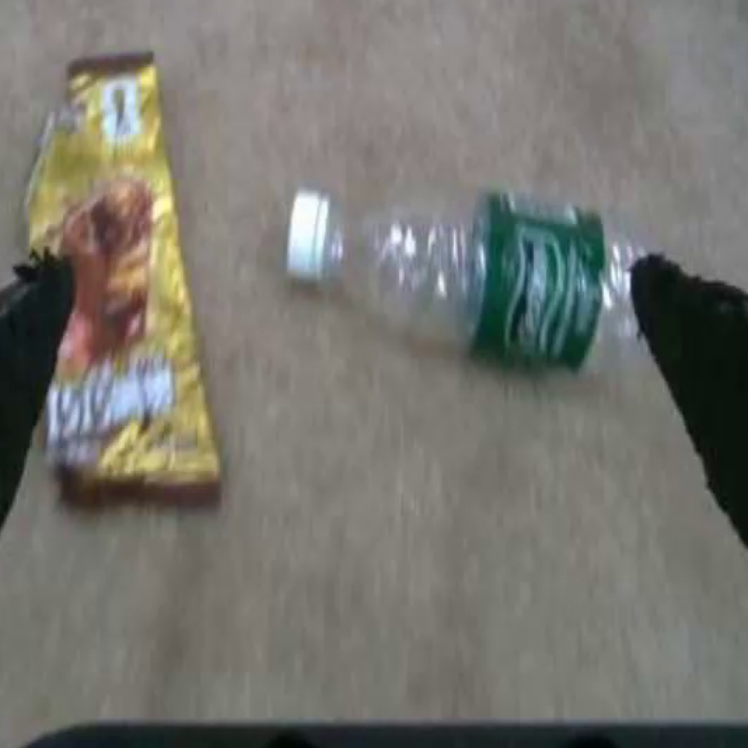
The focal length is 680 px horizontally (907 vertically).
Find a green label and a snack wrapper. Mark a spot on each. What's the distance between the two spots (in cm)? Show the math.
Green label: pixel (544, 254), depth ≈ 30.2 cm
Snack wrapper: pixel (128, 432), depth ≈ 27.5 cm
Difference across the image ≈ 18.7 cm
Depth difference = 30.2 - 27.5 = 2.7 cm
Total distance = sqrt(difference across the image^2 + depth difference^2) = sqrt(18.7^2 + 2.7^2) = 18.9 cm
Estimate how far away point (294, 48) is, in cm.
44.5
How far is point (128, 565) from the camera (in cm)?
26.3
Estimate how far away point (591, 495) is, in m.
0.31
